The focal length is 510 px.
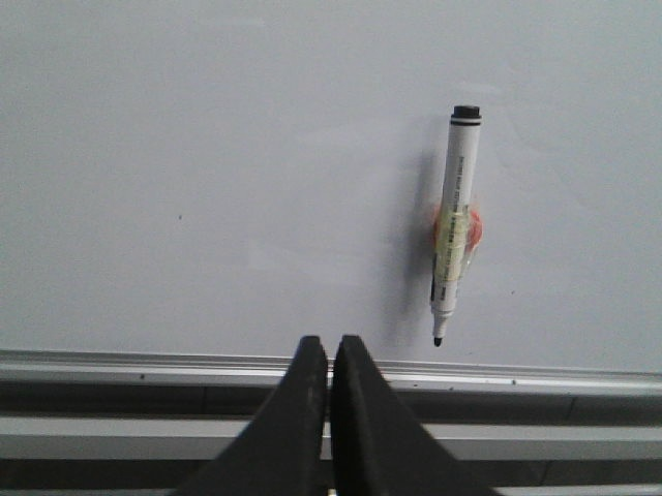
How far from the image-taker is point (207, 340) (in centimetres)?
29.8

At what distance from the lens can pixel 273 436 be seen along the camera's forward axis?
73mm

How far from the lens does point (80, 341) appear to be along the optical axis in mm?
286

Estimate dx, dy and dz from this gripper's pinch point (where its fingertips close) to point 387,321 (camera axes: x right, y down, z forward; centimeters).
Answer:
(3.5, 2.5, 19.8)

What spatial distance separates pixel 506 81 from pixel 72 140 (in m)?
0.223

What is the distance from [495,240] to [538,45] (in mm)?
110

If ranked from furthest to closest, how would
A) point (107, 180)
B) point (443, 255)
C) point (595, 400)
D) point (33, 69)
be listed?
1. point (595, 400)
2. point (443, 255)
3. point (107, 180)
4. point (33, 69)

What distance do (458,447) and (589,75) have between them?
253 millimetres

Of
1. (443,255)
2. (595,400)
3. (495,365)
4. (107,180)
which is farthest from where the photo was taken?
(595,400)

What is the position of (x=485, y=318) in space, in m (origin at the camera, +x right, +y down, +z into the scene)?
(0.098, 0.058, 0.325)

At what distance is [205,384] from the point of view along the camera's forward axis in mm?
305

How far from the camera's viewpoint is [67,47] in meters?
0.236

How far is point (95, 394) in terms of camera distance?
0.303 m

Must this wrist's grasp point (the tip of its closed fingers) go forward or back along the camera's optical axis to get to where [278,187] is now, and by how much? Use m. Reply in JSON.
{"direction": "forward", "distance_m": 0.157}

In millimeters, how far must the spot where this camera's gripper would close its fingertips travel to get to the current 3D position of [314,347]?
16

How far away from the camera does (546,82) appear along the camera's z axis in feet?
0.914

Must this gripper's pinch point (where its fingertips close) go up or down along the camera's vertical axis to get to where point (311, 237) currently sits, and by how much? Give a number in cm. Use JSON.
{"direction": "up", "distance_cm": 2.8}

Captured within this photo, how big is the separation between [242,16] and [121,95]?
0.227ft

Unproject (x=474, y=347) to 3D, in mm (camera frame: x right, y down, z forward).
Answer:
(92, 78, 331)

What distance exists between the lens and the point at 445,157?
0.284 m

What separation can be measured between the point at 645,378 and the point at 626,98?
0.202 m

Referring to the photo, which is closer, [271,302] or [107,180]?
[107,180]

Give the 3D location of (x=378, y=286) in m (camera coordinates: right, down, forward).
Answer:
(0.028, 0.035, 0.304)

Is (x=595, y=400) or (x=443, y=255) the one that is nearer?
(x=443, y=255)

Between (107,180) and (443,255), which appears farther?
(443,255)

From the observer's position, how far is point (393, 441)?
2.89 inches

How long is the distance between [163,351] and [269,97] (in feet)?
0.516
